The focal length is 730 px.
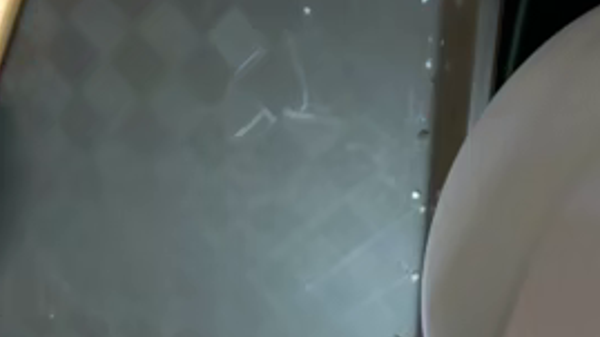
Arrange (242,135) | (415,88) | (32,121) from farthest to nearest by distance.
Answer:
(32,121) → (242,135) → (415,88)

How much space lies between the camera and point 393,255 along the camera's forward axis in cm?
18.0

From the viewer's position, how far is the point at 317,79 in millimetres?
171

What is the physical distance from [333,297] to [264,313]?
2.2 centimetres

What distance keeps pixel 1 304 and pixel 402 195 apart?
5.27 inches

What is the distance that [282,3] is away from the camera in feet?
0.55

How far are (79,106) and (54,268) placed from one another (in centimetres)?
5.2

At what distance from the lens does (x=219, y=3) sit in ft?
0.57

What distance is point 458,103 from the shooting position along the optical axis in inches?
6.30

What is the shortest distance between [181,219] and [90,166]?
0.090 ft

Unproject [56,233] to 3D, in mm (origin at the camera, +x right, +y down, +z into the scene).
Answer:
(-65, 19, 218)

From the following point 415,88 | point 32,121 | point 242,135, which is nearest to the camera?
point 415,88

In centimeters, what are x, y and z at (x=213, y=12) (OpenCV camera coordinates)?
(-1.8, -3.5, 17.6)

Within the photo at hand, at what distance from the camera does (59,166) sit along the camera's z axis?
0.21 meters

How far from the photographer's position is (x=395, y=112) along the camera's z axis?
0.17 m

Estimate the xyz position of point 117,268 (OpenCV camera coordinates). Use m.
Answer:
(-0.049, 0.029, 0.215)

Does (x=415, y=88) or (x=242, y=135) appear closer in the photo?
(x=415, y=88)

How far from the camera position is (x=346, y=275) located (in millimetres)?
187

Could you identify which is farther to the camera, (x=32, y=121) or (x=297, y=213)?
(x=32, y=121)

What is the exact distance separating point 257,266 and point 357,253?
0.03 meters

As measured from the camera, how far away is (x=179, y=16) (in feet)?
0.59

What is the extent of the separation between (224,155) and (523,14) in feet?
0.27
